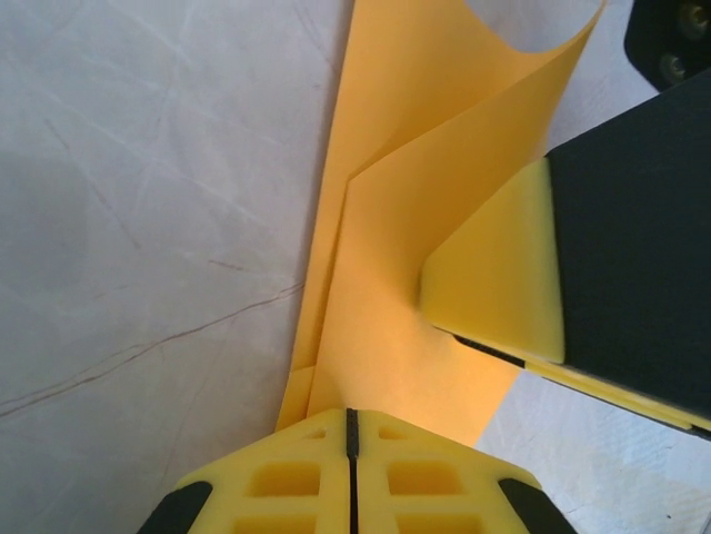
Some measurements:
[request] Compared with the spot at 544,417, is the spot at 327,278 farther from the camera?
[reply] No
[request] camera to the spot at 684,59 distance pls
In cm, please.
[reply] 12.5 centimetres
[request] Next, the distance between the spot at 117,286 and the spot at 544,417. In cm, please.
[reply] 16.0 centimetres
